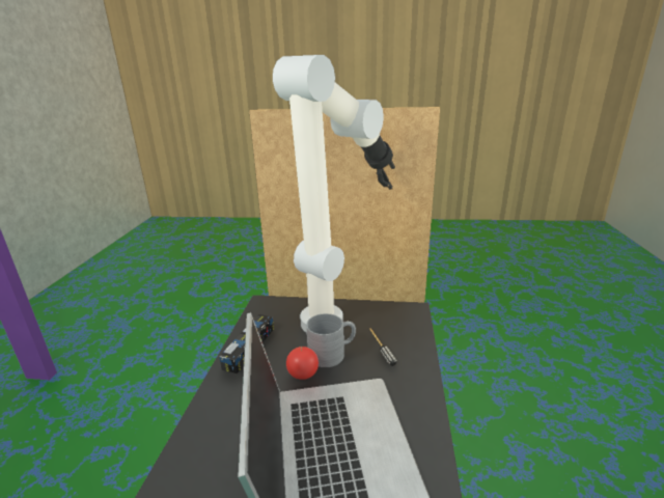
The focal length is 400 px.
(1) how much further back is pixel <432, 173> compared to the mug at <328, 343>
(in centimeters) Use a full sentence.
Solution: The difference in camera distance, pixel <432, 173> minus the mug at <328, 343>, is 30.3 cm.
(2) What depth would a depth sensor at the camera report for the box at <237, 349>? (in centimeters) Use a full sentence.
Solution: The estimated depth of the box at <237, 349> from the camera is 96.0 cm.
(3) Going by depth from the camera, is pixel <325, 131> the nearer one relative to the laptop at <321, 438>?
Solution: no
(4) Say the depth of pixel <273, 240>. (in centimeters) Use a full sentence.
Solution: Pixel <273, 240> sits 139.1 cm from the camera.
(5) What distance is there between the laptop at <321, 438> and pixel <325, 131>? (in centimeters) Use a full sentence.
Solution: In the real scene, the laptop at <321, 438> and pixel <325, 131> are separated by 84.5 cm, point to point.
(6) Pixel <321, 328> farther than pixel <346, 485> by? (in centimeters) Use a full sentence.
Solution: The extra depth of pixel <321, 328> over pixel <346, 485> is 33.6 cm.
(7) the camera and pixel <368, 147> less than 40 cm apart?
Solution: no
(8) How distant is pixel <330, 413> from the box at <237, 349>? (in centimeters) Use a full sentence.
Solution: Measured in 3D, the distance from the box at <237, 349> to pixel <330, 413> is 28.3 cm.
